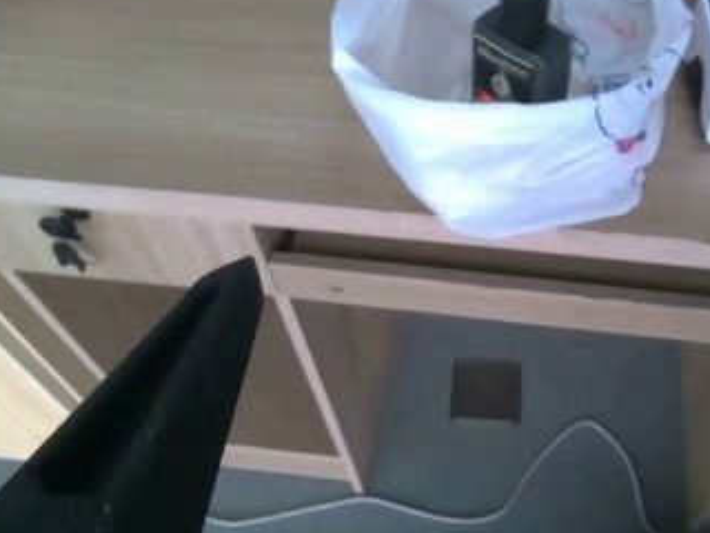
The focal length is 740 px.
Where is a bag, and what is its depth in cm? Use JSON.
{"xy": [520, 169], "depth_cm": 44.9}
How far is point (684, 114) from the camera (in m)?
0.572
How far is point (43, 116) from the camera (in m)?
0.568
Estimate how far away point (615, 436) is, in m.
1.175
